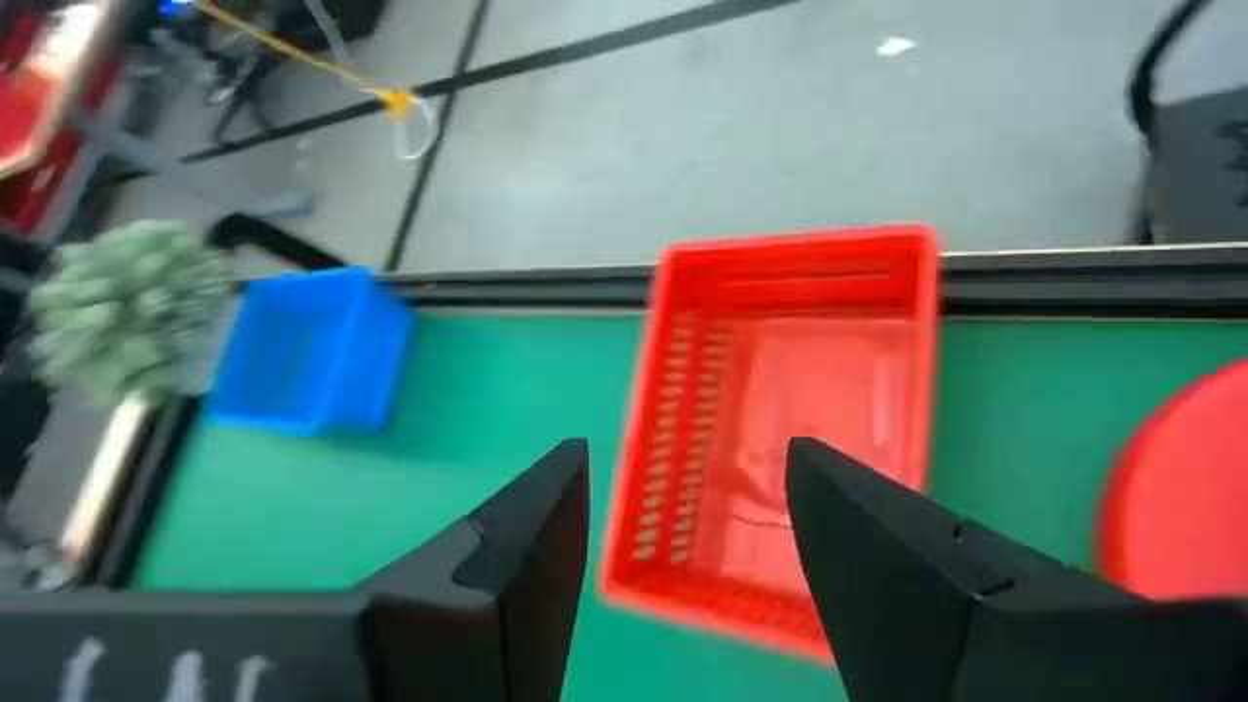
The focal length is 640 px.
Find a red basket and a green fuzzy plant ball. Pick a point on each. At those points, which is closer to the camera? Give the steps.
Red basket: at (790, 324), depth ~ 29.8 cm
Green fuzzy plant ball: at (131, 295), depth ~ 47.6 cm
Depths: 29.8 < 47.6
Closer: red basket
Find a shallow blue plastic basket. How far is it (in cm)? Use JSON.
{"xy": [305, 381], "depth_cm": 50.5}
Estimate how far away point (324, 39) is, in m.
2.746
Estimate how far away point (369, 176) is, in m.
2.259
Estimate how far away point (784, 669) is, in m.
0.261
